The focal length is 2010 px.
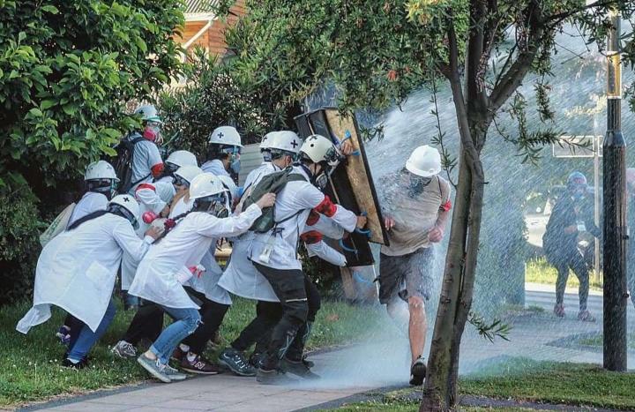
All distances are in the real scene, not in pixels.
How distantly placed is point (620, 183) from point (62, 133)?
484cm

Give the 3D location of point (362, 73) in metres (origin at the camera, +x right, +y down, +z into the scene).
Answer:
(0.28, -0.81, 12.25)

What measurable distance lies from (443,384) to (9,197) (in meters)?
5.92

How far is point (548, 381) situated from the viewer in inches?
660

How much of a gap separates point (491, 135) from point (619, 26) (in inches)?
443

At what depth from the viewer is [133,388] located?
15.9m

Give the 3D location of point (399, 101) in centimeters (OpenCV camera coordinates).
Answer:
(53, -67, 1299)

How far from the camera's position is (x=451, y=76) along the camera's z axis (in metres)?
12.6

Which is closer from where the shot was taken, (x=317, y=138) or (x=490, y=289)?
(x=317, y=138)

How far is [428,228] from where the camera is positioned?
1706 centimetres

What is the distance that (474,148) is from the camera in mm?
12609

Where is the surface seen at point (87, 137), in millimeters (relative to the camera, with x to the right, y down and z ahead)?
(-1891, -566, 16571)

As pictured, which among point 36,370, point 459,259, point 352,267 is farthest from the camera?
point 352,267

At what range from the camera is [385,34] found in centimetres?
1178

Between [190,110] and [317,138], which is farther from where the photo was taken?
[190,110]

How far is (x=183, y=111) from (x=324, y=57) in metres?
11.2

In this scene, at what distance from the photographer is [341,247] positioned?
1789 centimetres

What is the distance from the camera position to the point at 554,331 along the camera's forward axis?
960 inches

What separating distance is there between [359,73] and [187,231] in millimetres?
4293

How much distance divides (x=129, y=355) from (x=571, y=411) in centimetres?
467

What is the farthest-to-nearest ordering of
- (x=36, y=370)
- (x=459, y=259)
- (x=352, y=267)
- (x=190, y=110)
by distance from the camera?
(x=190, y=110) > (x=352, y=267) > (x=36, y=370) > (x=459, y=259)

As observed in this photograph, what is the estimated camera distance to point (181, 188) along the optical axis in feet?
59.9

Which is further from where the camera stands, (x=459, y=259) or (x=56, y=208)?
(x=56, y=208)
